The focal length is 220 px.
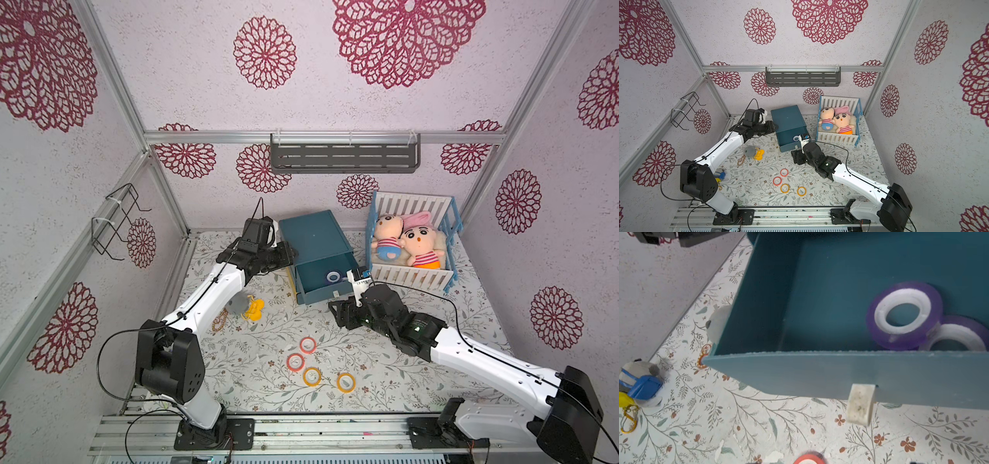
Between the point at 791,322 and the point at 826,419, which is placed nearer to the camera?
the point at 791,322

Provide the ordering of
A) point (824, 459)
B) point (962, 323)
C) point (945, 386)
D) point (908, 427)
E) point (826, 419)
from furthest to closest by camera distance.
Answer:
point (826, 419) → point (824, 459) → point (908, 427) → point (962, 323) → point (945, 386)

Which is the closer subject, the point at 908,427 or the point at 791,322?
the point at 791,322

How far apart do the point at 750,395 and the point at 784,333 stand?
222mm

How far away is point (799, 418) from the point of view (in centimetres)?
33.5

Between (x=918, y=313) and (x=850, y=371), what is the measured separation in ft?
0.28

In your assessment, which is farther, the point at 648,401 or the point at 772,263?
the point at 648,401

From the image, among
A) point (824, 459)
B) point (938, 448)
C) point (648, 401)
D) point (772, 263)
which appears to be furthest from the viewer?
point (648, 401)

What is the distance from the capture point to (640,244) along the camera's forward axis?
0.58m

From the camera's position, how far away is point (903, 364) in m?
0.09

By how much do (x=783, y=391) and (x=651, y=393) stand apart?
43.3 centimetres

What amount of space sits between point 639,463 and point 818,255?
45.8 cm

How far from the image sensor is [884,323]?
0.16 meters

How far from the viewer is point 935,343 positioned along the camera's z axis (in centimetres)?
14.3

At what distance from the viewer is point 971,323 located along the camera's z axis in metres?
0.13

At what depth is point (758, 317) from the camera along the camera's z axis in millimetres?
180

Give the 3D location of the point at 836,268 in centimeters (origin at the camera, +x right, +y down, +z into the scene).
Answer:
(3.2, -7.1, 20.9)

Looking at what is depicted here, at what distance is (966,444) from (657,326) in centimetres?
72.9

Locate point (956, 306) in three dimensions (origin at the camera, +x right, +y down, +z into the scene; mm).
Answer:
(113, -29, 148)

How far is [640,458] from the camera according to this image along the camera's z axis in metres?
0.43

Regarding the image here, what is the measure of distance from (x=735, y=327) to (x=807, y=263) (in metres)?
0.11

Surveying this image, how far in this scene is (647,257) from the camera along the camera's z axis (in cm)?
59.9

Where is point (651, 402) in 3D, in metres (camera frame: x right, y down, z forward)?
(-0.303, 0.103, 0.489)
